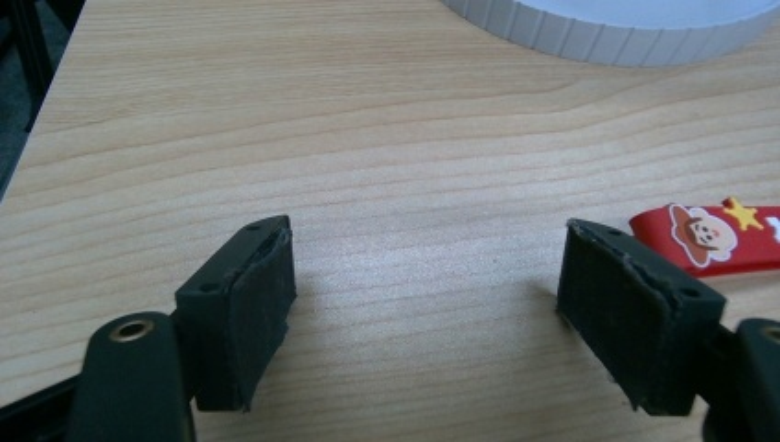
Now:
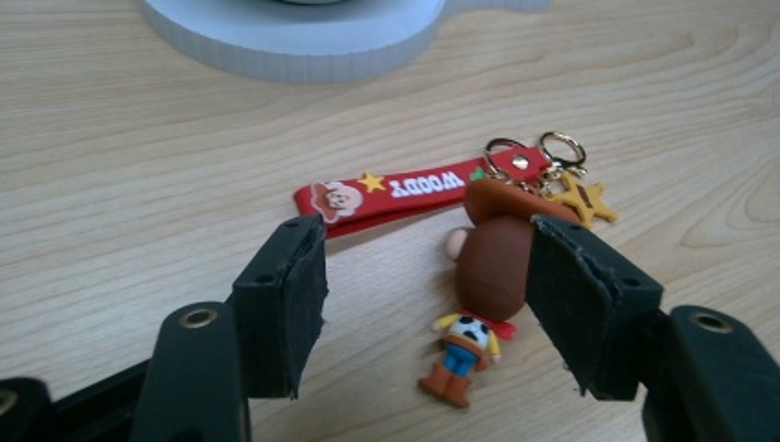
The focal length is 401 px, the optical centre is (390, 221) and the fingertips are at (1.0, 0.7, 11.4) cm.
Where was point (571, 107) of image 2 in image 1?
out of view
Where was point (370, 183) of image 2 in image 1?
[741, 215]
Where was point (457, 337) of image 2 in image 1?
out of view
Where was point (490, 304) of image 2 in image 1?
out of view
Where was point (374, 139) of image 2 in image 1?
[710, 148]
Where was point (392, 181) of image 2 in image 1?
[770, 217]
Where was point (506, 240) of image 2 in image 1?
out of view
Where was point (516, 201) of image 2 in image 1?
out of view
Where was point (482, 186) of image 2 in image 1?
out of view
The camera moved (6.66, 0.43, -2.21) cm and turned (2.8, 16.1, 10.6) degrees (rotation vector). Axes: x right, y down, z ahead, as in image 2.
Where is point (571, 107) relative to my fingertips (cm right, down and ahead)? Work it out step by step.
Match in image 1: out of view, so can't triangulate
Depth by eye ≈ 21.2 cm
Right of the camera = (x − centre x) × depth ÷ focal length = (571 − 390) × 21.2 ÷ 401 = 9.6 cm
Down from the camera = (y − centre y) × depth ÷ focal length = (107 − 221) × 21.2 ÷ 401 = -6.0 cm
From the fingertips = (right, down, depth) − fingertips = (9.6, -6.0, 21.2) − (1.0, 0.7, 11.4) = (8.6, -6.7, 9.8) cm
Between the fingers? no
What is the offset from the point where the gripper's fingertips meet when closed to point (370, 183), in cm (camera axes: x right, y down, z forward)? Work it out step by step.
Match in image 1: (741, 215)
Lens distortion: small
Corrected for the turn = (741, 215) rotated by (-2.8, -16.1, -10.6) degrees = (574, 190)
Parallax in x = 574 − 370 = 204 px
Pixels from centre = 574 − 390 = 184 px
Depth = (focal length × move right − pixels from centre × move ahead) ÷ parallax = (401 × 6.66 − 184 × (-2.21)) ÷ 204 = (2670.66 − (-406.64)) ÷ 204 = 3077.3 ÷ 204 = 15.1 cm
Right of the camera = (x − centre x) × depth ÷ focal length = (370 − 390) × 15.1 ÷ 401 = -0.8 cm
Down from the camera = (y − centre y) × depth ÷ focal length = (183 − 221) × 15.1 ÷ 401 = -1.4 cm
From the fingertips = (right, down, depth) − fingertips = (-0.8, -1.4, 15.1) − (1.0, 0.7, 11.4) = (-1.8, -2.1, 3.7) cm
Between the fingers? no
